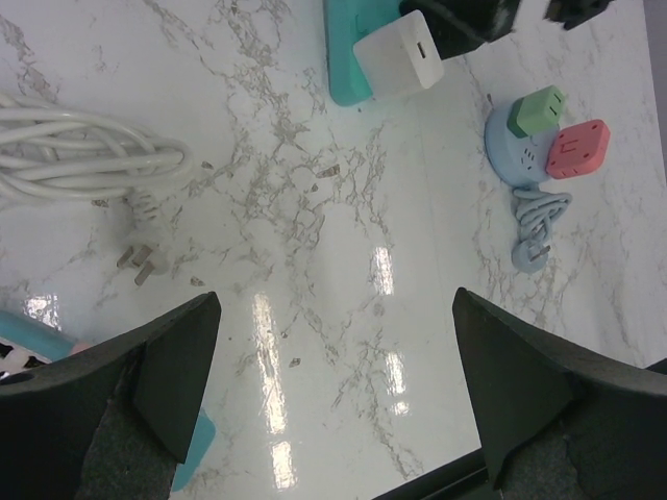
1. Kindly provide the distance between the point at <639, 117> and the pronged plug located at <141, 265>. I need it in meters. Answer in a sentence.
The straight-line distance between the point at <639, 117> and the pronged plug located at <141, 265> is 0.742m.
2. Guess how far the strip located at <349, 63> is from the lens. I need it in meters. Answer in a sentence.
Judging by eye, the strip located at <349, 63> is 0.338m from the camera.
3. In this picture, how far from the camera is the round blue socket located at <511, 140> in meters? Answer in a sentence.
Seen from the camera, the round blue socket located at <511, 140> lies at a depth of 0.442m.
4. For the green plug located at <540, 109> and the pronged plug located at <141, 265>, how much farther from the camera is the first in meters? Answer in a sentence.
The depth of the green plug located at <540, 109> exceeds that of the pronged plug located at <141, 265> by 0.120m.
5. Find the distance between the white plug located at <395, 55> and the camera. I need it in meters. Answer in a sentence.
The distance from the camera to the white plug located at <395, 55> comes out to 0.317m.
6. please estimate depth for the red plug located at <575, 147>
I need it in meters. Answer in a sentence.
The red plug located at <575, 147> has a depth from the camera of 0.442m.
